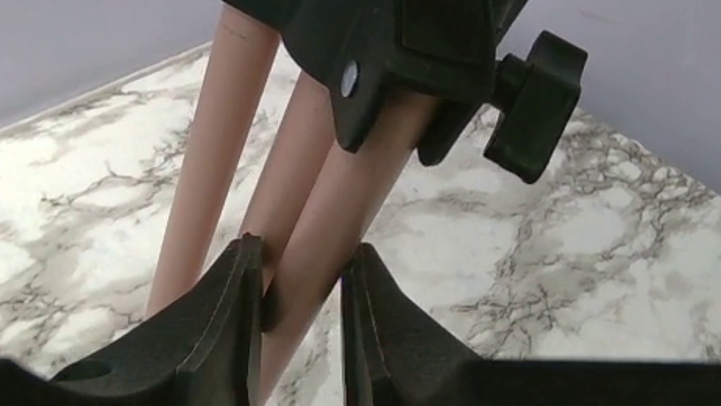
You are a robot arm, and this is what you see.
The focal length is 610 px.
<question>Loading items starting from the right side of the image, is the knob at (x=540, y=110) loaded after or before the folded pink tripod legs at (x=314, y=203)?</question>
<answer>before</answer>
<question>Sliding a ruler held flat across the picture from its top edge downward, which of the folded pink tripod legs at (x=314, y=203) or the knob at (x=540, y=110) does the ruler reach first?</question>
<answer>the knob</answer>
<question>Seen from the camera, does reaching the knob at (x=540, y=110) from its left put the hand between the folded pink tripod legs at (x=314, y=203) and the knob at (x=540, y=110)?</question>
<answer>yes</answer>
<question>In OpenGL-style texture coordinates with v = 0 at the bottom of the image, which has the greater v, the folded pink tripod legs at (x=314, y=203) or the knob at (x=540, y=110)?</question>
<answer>the knob</answer>
